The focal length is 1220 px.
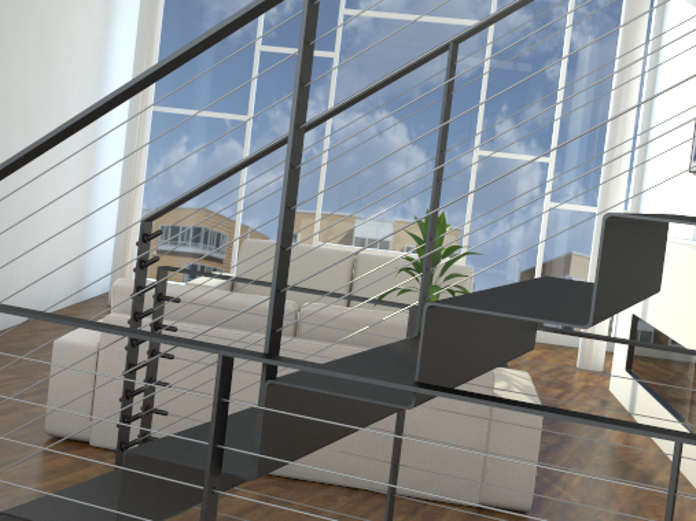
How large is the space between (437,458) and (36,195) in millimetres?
3248

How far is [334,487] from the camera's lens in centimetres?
393

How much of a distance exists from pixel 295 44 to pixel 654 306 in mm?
3555

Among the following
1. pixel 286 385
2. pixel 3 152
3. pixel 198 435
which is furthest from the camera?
pixel 3 152

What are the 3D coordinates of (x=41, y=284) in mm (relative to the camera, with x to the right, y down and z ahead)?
(-1699, 137, 6640)

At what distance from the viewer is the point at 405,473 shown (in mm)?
3931

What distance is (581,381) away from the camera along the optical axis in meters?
6.83

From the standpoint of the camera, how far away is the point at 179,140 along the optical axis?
332 inches

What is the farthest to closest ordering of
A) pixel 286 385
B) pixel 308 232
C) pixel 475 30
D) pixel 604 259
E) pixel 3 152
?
1. pixel 308 232
2. pixel 3 152
3. pixel 475 30
4. pixel 286 385
5. pixel 604 259

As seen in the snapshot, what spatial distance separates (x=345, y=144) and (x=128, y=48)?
1.62 meters

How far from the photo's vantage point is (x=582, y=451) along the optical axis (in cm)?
500

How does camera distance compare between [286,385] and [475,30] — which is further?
[475,30]

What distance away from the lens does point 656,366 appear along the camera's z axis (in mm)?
5631

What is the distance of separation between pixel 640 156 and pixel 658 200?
26.8 inches

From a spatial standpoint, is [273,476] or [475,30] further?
[273,476]

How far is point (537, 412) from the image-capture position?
177 cm

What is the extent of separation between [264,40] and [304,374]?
21.5 feet

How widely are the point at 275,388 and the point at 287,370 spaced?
6.33 ft

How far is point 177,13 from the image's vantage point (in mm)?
8374

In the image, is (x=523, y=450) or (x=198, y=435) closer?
(x=198, y=435)

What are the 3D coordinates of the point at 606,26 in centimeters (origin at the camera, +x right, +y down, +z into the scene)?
(169, -155, 822)

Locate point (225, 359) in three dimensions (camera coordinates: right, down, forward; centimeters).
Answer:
(-20, 16, 195)

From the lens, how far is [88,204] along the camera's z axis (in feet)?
24.2
